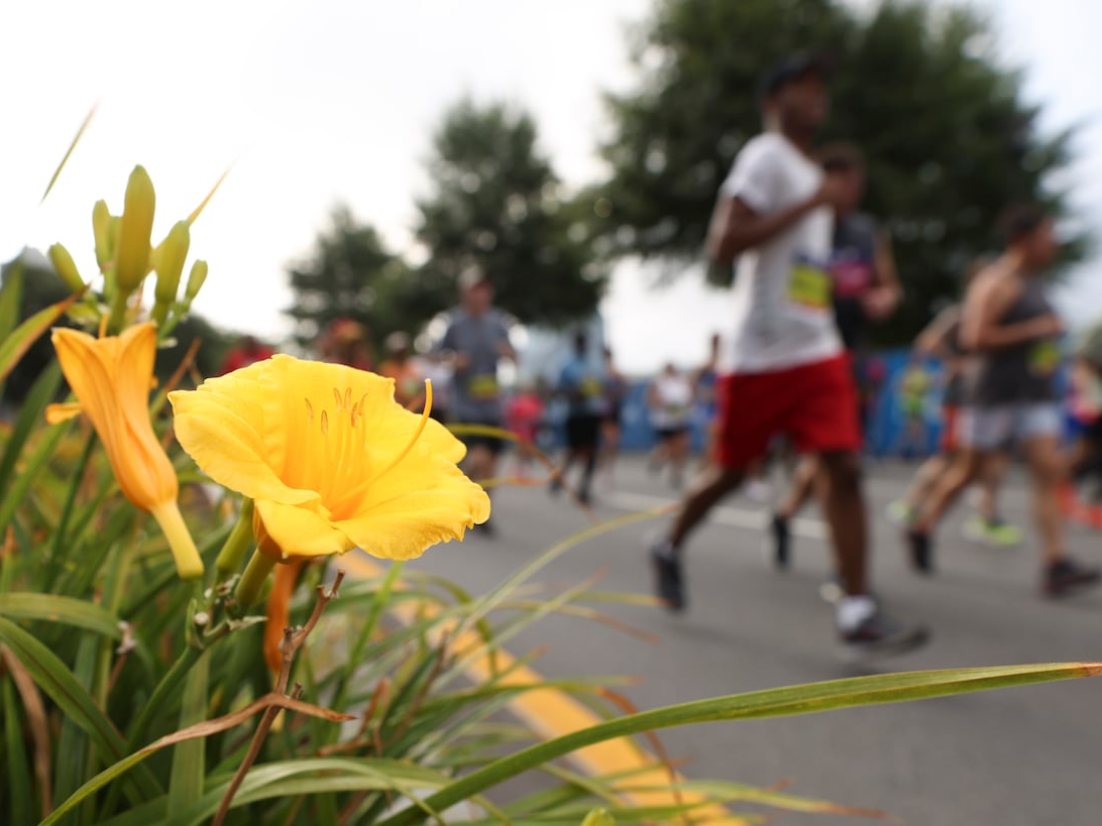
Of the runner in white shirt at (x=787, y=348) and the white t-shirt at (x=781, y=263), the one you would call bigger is the runner in white shirt.
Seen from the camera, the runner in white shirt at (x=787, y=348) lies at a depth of 9.6 feet.
